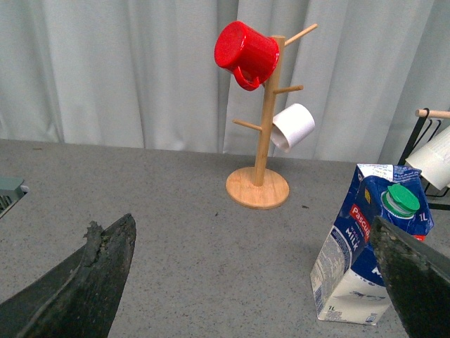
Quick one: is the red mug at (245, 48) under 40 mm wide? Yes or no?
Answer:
No
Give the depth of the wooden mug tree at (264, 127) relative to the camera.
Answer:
499 mm
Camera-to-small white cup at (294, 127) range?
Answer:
501 mm
